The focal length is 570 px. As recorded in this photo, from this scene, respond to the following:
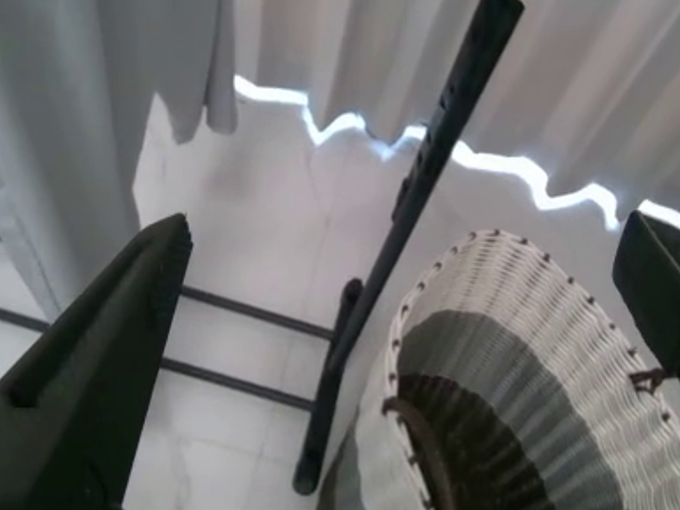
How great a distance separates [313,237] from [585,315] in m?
0.638

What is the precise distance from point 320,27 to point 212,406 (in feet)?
2.719

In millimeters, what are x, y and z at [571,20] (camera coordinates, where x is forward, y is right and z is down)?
(1105, 457, -463)

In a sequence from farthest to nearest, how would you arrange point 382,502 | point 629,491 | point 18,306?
point 18,306 → point 629,491 → point 382,502

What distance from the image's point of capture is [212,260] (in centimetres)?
112.6

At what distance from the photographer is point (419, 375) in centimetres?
89.4

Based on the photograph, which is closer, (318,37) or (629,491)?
(629,491)

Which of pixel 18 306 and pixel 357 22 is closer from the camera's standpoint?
pixel 18 306

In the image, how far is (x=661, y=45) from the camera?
1.075 m

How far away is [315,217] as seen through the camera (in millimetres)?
1234

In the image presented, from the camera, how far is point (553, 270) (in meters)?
0.700

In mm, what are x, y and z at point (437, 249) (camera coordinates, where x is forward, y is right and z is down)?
(1249, 213, -12)

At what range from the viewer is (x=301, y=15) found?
125.2 cm

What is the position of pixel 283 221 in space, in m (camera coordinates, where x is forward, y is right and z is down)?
(1.213, -0.116, -0.071)

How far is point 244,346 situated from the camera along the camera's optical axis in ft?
3.403

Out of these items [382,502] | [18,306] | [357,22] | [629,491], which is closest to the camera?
[382,502]

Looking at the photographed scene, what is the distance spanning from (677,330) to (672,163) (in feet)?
4.213

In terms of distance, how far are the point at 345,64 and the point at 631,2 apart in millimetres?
576

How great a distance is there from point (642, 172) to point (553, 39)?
40.2 centimetres

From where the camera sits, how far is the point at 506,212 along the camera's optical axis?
1350 millimetres

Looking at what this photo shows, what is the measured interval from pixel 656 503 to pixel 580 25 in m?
0.887

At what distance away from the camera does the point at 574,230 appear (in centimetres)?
136.0

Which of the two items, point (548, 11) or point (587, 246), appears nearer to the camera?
point (548, 11)
